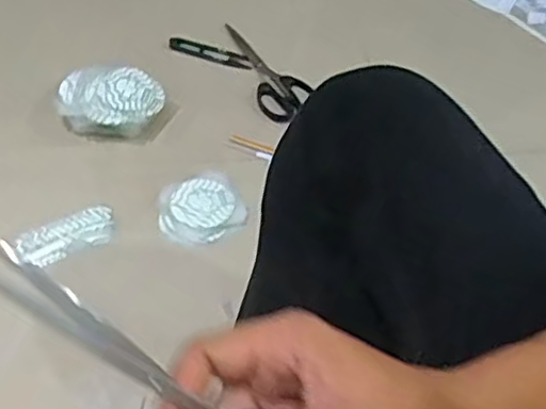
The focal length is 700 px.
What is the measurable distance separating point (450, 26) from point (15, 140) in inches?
25.13

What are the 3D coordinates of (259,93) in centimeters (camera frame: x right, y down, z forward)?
(-1.9, -14.2, 90.1)

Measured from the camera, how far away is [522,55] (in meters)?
1.001

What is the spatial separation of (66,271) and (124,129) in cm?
19.5

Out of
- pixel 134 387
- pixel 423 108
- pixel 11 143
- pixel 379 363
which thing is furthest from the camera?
pixel 11 143

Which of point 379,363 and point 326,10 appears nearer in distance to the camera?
point 379,363

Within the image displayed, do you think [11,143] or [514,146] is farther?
[514,146]

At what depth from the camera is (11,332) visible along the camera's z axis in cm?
64.3

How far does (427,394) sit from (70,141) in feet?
2.067

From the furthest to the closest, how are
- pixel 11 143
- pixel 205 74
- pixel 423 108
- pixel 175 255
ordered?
pixel 205 74, pixel 11 143, pixel 175 255, pixel 423 108

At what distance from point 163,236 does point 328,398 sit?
480 mm

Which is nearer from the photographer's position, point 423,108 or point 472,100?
point 423,108

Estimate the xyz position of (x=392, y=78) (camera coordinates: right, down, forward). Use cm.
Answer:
(8.7, -9.2, 52.3)

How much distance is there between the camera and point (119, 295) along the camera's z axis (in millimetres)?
701

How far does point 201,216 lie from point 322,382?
48.1cm

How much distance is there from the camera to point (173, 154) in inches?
32.64

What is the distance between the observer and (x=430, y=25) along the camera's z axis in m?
1.061

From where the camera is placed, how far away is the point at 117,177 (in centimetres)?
78.4

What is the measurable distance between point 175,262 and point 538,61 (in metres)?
0.594

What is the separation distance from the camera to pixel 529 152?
906 mm

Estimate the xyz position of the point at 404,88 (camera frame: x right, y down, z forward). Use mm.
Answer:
(96, -85, 524)

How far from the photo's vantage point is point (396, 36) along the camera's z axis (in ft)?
3.526

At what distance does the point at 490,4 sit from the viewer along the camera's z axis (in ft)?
3.511
